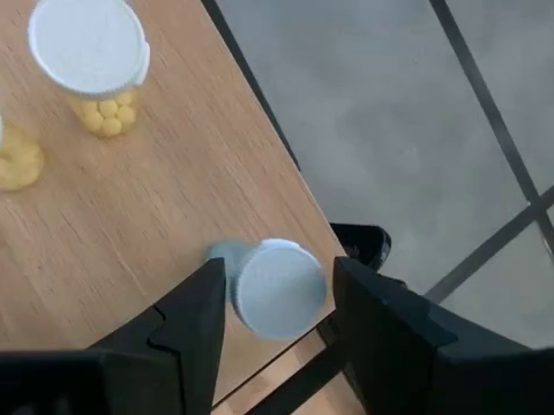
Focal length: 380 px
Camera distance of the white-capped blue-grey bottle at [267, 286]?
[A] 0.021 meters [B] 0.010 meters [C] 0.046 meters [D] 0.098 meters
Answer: D
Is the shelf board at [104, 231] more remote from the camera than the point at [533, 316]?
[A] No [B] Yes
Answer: A
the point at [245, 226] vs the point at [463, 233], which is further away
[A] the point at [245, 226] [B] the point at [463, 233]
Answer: B
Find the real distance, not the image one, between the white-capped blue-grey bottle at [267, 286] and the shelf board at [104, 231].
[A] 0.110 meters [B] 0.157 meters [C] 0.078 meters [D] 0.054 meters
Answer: C
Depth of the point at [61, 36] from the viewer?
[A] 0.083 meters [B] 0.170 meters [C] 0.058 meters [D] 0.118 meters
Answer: A
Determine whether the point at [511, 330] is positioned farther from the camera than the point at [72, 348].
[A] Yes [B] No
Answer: A
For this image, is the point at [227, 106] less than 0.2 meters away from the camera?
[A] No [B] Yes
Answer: B
